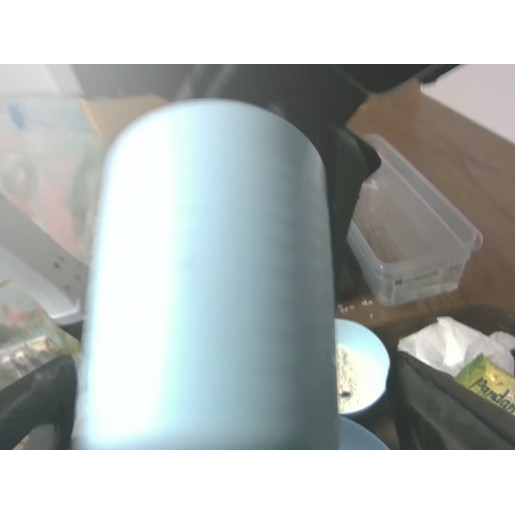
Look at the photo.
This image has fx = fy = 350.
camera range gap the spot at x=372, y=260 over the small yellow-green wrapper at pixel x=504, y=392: 0.09 m
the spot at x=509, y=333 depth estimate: 0.44 m
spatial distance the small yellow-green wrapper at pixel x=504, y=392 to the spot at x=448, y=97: 0.71 m
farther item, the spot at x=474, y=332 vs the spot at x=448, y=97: the spot at x=448, y=97
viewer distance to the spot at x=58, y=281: 0.38 m
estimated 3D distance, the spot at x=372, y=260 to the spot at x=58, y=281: 0.39 m
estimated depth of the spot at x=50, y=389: 0.08 m
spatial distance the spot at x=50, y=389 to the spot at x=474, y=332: 0.47 m
